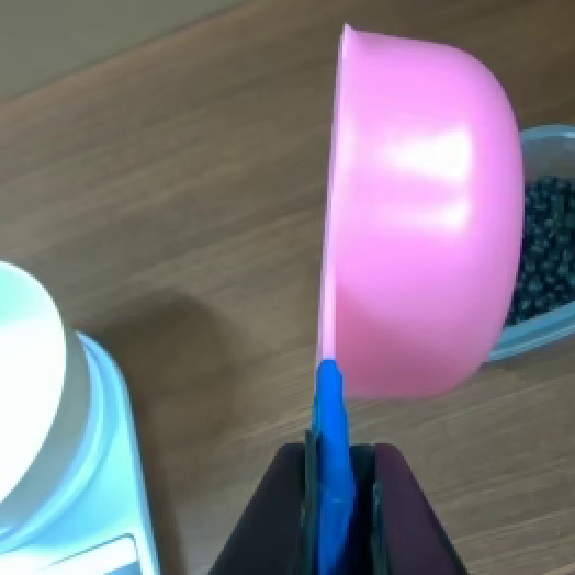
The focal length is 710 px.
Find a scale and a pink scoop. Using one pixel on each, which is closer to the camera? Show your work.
Scale: at (82, 567), depth ≈ 40.2 cm
Pink scoop: at (424, 218), depth ≈ 10.8 cm
Comparison: 10.8 < 40.2
Answer: pink scoop
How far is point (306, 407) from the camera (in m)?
0.443
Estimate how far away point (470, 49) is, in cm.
56.1
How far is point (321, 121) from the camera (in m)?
0.555
